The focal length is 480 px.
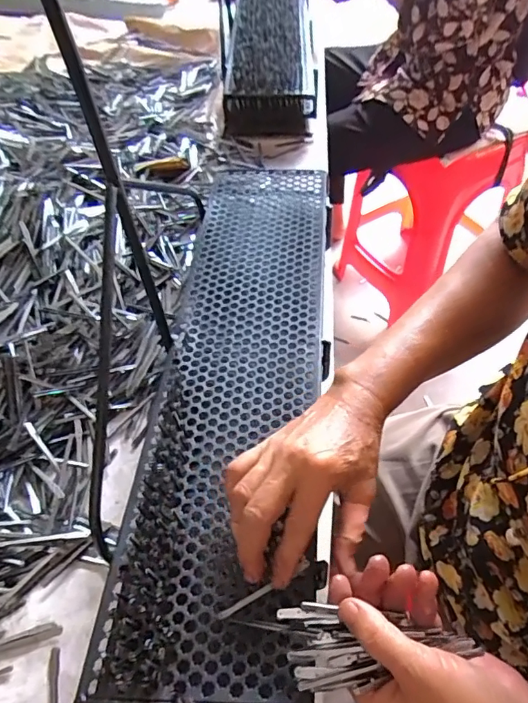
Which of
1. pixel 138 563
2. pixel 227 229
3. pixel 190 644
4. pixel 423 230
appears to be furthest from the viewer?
pixel 423 230

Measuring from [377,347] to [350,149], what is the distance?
33.05 inches

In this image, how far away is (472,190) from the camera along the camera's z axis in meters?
1.155

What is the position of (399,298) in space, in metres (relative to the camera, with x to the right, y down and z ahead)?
(0.376, -0.140, 1.315)

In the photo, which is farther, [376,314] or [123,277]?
[376,314]

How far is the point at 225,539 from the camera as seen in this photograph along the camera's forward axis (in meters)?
0.336

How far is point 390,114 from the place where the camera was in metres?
1.055

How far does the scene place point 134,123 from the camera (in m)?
0.874

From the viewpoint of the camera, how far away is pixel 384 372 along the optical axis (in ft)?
1.162

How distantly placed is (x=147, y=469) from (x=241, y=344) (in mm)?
148

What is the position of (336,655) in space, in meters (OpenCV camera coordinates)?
(0.043, 0.182, 0.265)

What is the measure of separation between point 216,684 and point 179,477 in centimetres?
14.7

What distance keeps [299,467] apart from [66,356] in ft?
1.027

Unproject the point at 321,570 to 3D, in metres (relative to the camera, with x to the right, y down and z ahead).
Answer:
(0.041, 0.154, 0.320)

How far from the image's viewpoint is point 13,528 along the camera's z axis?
0.412m

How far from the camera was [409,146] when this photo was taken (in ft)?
3.670

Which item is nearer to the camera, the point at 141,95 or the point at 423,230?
the point at 141,95

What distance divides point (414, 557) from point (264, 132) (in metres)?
0.726

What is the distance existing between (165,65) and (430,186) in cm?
60.2

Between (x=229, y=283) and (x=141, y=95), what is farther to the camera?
(x=141, y=95)

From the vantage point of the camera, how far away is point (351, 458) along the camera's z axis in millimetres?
308

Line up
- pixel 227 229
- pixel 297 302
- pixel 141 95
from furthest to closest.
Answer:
1. pixel 141 95
2. pixel 227 229
3. pixel 297 302

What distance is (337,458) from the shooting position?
0.304 meters
